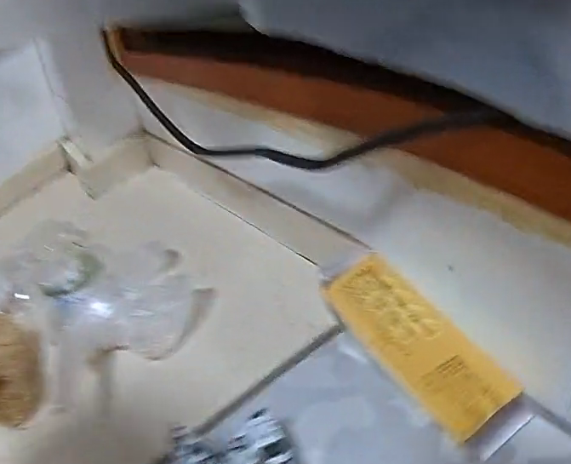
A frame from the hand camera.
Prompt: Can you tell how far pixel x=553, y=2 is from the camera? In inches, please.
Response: 4.1 inches

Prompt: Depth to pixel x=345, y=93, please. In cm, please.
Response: 25.8 centimetres

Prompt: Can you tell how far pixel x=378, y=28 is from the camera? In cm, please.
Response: 14.9 centimetres

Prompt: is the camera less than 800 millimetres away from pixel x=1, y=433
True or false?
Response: true

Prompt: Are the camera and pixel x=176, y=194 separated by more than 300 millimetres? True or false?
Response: true

